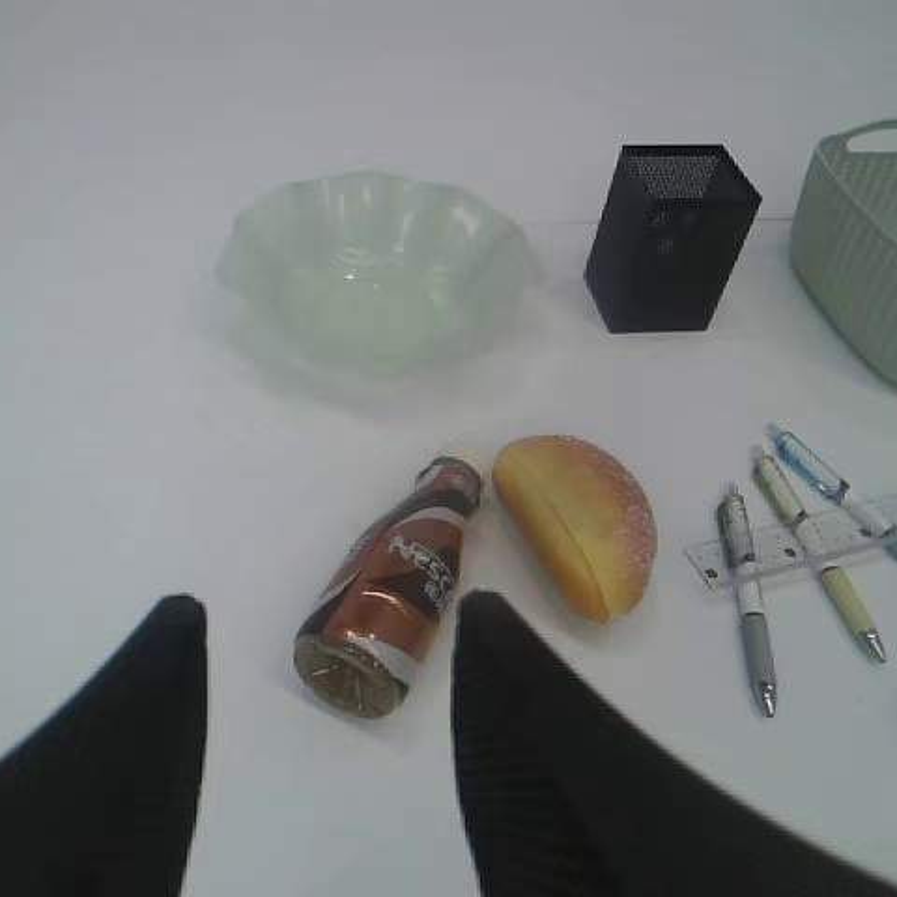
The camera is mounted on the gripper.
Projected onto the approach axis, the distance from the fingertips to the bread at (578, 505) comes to 32cm.
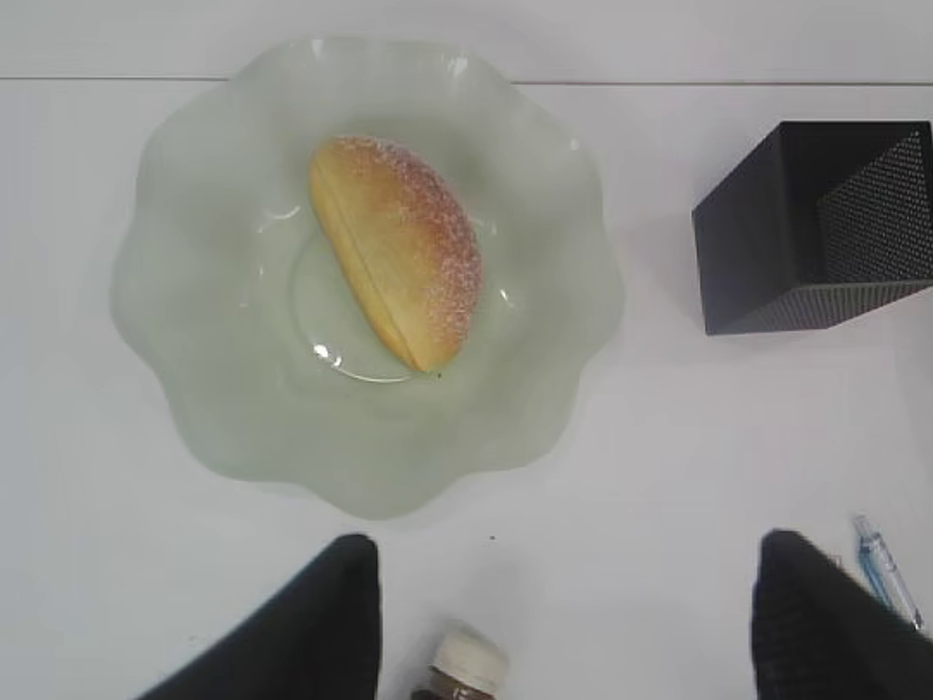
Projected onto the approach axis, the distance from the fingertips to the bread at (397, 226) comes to 27cm.
